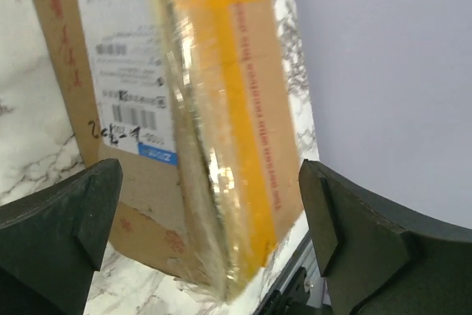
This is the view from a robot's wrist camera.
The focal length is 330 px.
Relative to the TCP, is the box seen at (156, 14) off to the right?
No.
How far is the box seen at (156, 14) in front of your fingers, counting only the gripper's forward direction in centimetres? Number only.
8
